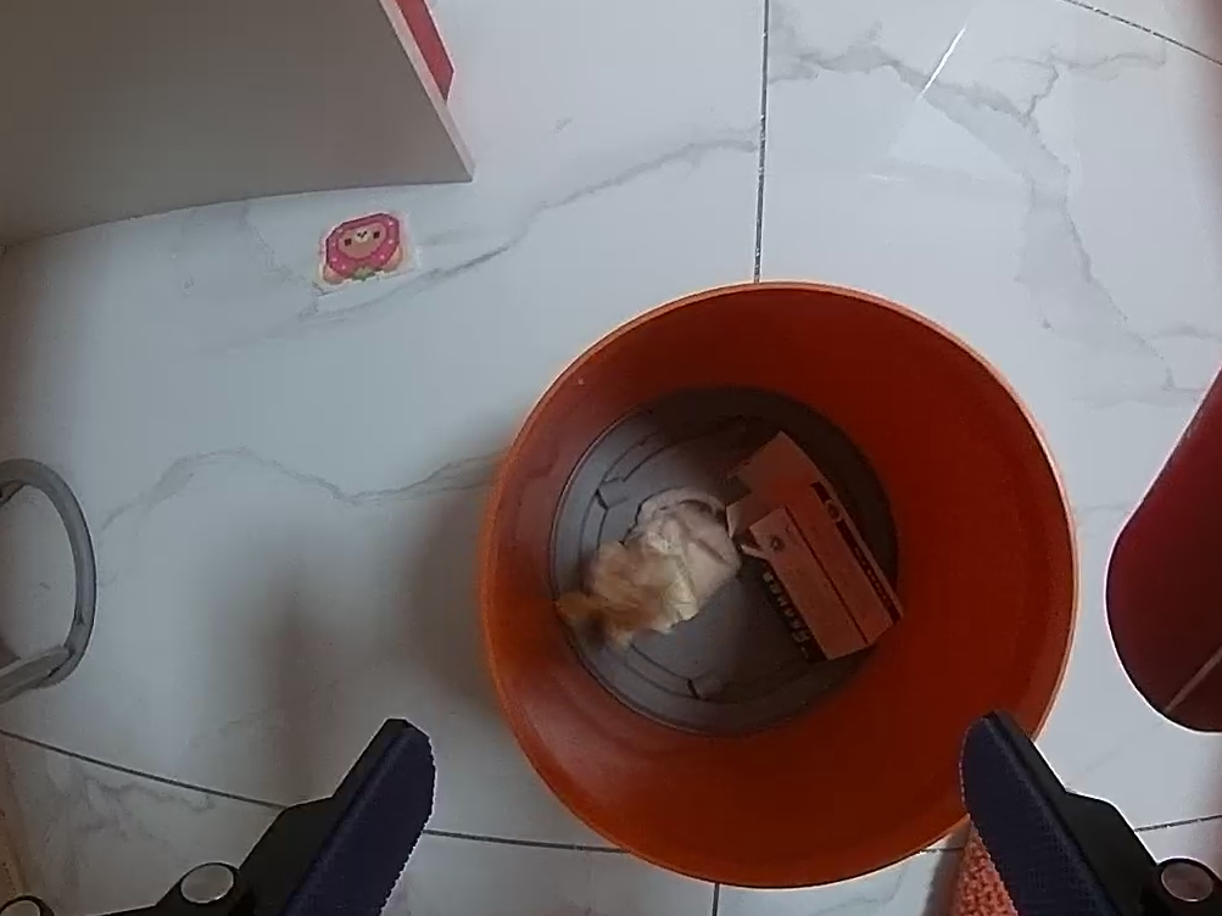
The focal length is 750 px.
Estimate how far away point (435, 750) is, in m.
0.516
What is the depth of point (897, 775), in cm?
32.3
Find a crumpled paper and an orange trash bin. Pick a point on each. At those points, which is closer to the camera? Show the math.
Crumpled paper: pixel (665, 560), depth ≈ 48.5 cm
Orange trash bin: pixel (941, 431), depth ≈ 32.5 cm
Compare the depths: 32.5 < 48.5
Answer: orange trash bin
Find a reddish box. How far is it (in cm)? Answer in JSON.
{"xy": [816, 557], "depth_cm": 46.5}
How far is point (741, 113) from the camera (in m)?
0.520
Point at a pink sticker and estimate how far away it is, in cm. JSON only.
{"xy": [361, 252], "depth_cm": 50.7}
